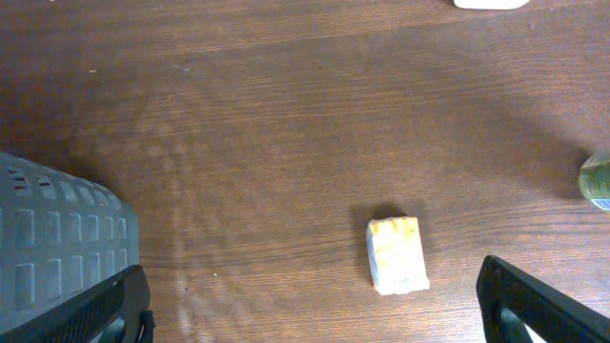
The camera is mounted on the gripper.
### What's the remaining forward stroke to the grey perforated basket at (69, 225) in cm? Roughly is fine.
13 centimetres

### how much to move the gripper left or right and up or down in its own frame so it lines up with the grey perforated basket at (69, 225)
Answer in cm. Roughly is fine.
left by 19 centimetres, down by 7 centimetres

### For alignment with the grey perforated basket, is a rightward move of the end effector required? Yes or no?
no

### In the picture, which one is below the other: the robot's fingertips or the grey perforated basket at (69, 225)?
the robot's fingertips

